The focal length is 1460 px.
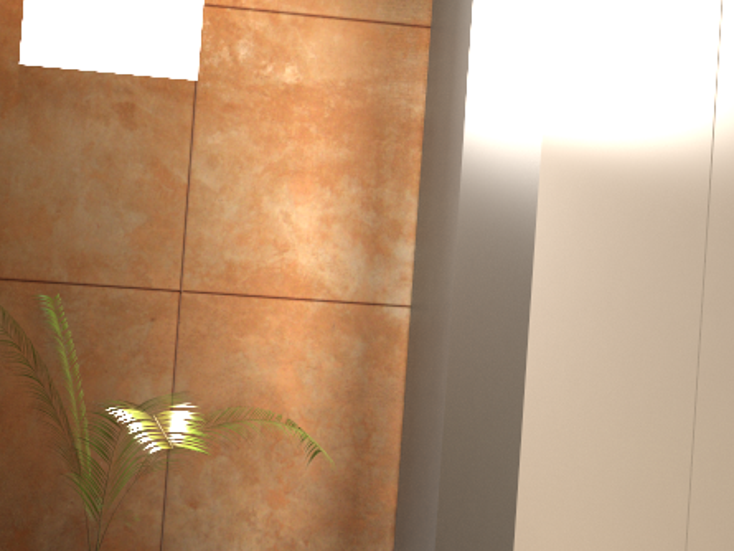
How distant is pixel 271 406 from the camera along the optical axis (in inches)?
197

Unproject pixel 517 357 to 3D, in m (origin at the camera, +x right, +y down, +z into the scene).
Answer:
(0.39, 0.21, 3.97)

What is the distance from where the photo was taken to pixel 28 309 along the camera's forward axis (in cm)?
476

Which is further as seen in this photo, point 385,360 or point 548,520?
point 385,360

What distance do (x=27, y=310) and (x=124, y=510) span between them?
2.44 ft

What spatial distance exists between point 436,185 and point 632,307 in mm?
1968

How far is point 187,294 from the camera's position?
16.1 feet

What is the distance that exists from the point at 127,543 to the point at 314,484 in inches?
26.1

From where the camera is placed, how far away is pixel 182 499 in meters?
4.93

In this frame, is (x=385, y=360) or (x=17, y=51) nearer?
(x=17, y=51)

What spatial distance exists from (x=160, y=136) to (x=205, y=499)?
1233 mm

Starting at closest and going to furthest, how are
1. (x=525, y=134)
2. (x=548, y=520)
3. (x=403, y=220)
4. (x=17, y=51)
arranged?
(x=548, y=520), (x=525, y=134), (x=17, y=51), (x=403, y=220)

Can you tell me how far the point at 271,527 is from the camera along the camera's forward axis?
502 cm

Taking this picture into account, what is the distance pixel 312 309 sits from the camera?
5030mm

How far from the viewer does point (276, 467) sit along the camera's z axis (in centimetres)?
502

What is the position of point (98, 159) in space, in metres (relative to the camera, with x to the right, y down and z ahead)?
(-0.89, -0.39, 4.80)

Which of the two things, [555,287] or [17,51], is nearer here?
[555,287]

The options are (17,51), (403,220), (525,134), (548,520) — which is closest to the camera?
(548,520)

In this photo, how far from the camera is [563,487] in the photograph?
329cm

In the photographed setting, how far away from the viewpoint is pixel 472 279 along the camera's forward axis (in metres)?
4.20

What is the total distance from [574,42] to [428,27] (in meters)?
1.79

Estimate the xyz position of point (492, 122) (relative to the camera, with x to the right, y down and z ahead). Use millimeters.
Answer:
(348, -429, 4151)

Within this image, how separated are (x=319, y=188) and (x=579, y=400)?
77.5 inches
